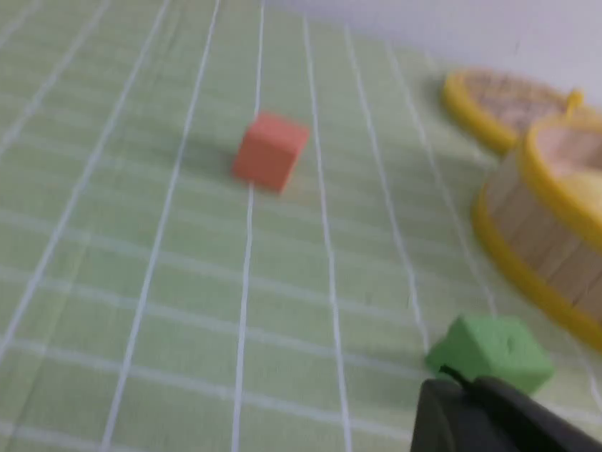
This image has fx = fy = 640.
Of the coral-red foam cube seen at <274, 140> and the green cube seen at <487, 345>, the one in front from the camera's view is the green cube.
The estimated width of the coral-red foam cube seen at <274, 140> is 3.4 cm.
A straight line from the green cube seen at <487, 345> to the coral-red foam cube seen at <274, 140> would be 16.8 cm long.
